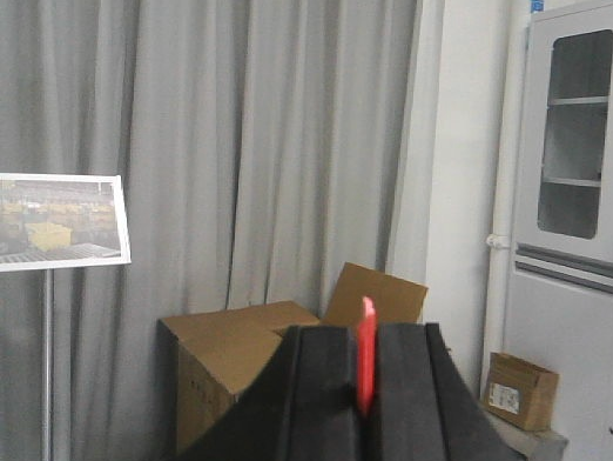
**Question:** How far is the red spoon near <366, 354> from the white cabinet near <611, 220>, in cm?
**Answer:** ~177 cm

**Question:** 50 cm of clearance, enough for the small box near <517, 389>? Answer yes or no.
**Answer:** yes

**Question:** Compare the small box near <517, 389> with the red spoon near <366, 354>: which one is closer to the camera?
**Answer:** the red spoon

